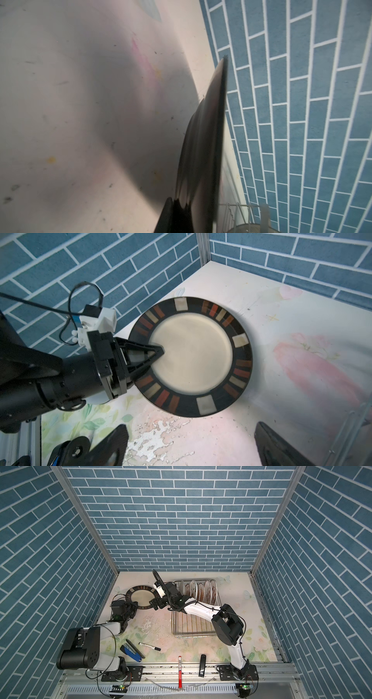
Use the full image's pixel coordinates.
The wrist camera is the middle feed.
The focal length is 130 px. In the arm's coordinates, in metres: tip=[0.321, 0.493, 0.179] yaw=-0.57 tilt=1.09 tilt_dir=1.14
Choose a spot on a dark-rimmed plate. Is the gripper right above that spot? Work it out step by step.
Dark-rimmed plate: pixel (191, 355)
Going straight down, the gripper lands at: (211, 442)
Gap right in the image ≈ -0.018 m
Gap up in the image ≈ 0.128 m
Image right, in the arm's axes = (cos(yaw), sin(yaw)) = (cos(-0.57), sin(-0.57)) = (0.842, -0.540)
Image up, in the arm's axes = (-sin(yaw), cos(yaw)) = (0.540, 0.842)
Move = gap right · image right + gap up · image up = -0.018 · (0.842, -0.540) + 0.128 · (0.540, 0.842) = (0.054, 0.117) m
Target = tip + move = (0.321, 0.493) + (0.054, 0.117) = (0.375, 0.610) m
Length of the move = √(0.054² + 0.117²) = 0.129 m
Lined up (within 0.02 m)? 0.129 ≥ 0.02, so no
